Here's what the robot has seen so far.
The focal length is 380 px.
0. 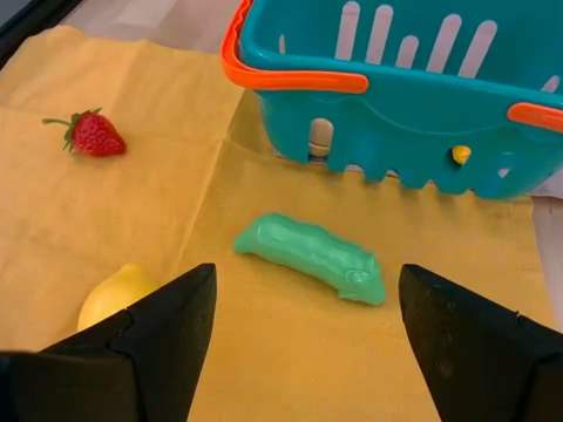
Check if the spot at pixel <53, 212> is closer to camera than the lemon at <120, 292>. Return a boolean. False
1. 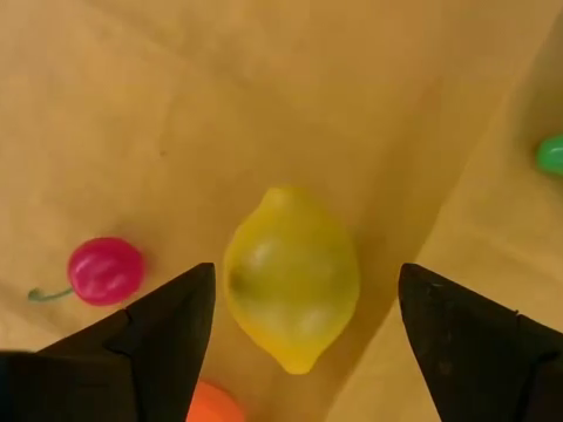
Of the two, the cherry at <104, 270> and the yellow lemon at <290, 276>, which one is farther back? The cherry.
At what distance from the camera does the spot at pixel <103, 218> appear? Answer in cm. Around 14.5 centimetres.
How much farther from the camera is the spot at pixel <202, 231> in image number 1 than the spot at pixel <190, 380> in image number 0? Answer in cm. 5.9 centimetres.
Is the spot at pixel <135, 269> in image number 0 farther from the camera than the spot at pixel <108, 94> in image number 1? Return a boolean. True
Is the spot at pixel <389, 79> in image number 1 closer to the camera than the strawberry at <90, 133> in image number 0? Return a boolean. True
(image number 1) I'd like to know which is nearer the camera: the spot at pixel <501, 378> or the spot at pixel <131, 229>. The spot at pixel <501, 378>.
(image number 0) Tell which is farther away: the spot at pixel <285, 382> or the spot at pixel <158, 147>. The spot at pixel <158, 147>.
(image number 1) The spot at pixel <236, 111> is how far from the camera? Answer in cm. Around 13.9 centimetres.
